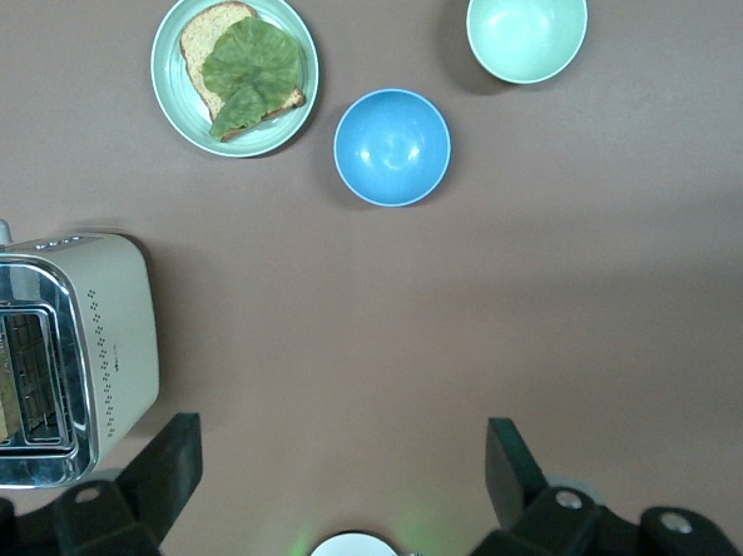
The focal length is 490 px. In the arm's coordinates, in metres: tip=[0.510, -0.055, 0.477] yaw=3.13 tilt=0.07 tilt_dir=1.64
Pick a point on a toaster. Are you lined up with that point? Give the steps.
Toaster: at (63, 304)
Where the gripper would land: (365, 251)
Offset right in the picture ≈ -0.293 m
Offset up in the picture ≈ -0.021 m
Picture right, in the arm's axes = (cos(yaw), sin(yaw)) = (cos(3.13), sin(3.13)) = (-1.000, 0.012)
Picture up, in the arm's axes = (-sin(yaw), cos(yaw)) = (-0.012, -1.000)
Move = offset right × picture right + offset up × picture up = -0.293 × (-1.000, 0.012) + (-0.021) × (-0.012, -1.000) = (0.293, 0.017) m
Goal = tip + move = (0.510, -0.055) + (0.293, 0.017) = (0.803, -0.038) m
Distance to move = √(0.293² + 0.017²) = 0.293 m
Lined up (within 0.02 m)? 0.293 ≥ 0.02, so no
